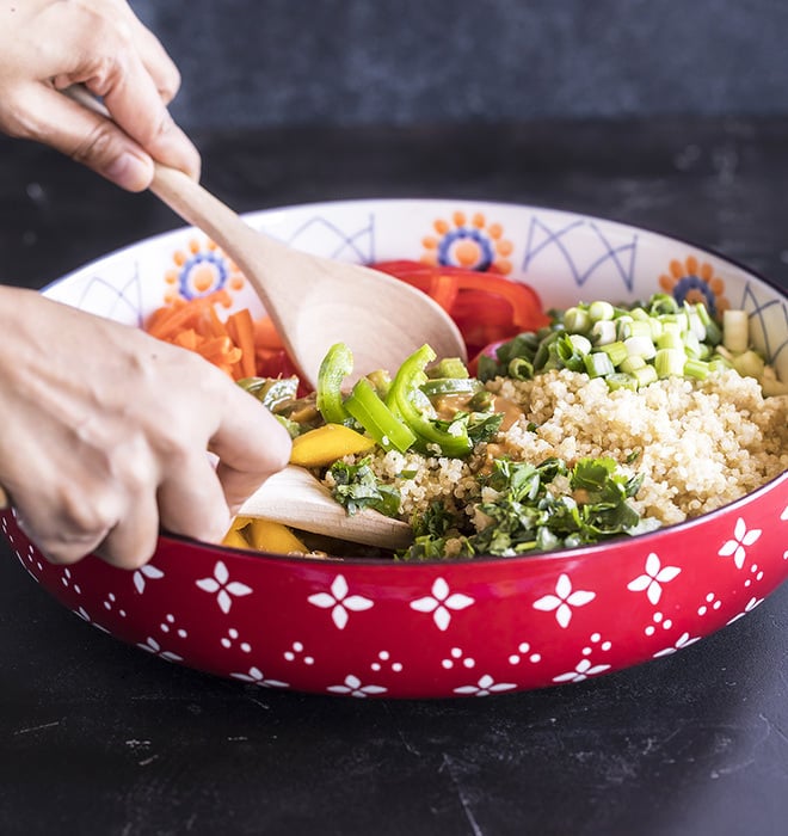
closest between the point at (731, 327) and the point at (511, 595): The point at (511, 595).
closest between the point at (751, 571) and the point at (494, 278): The point at (751, 571).
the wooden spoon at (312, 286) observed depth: 27.3 inches.
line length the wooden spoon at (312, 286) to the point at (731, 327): 6.6 inches.
